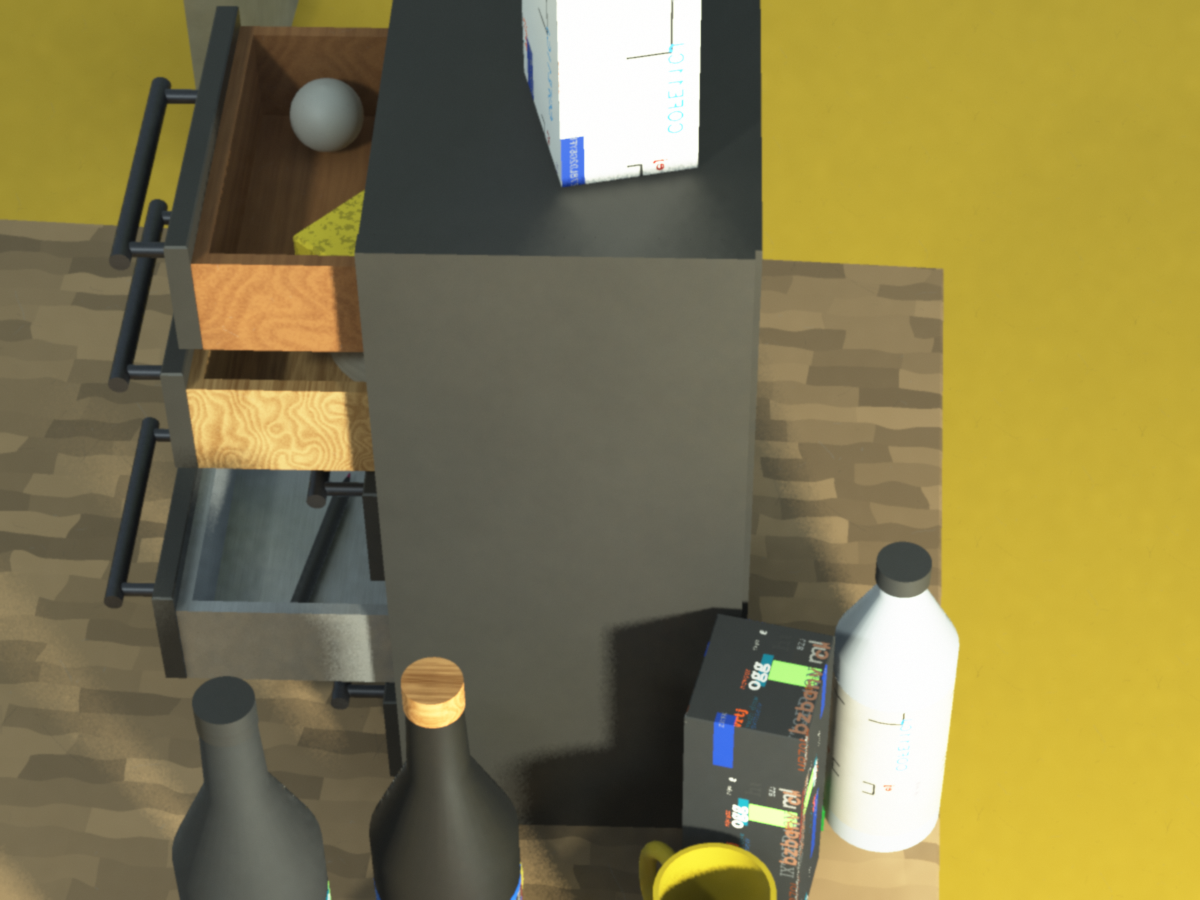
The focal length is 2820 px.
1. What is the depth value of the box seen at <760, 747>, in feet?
5ft.
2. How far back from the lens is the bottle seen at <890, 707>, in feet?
5ft.
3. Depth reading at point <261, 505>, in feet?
6ft.
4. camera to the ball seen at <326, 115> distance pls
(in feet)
5ft.
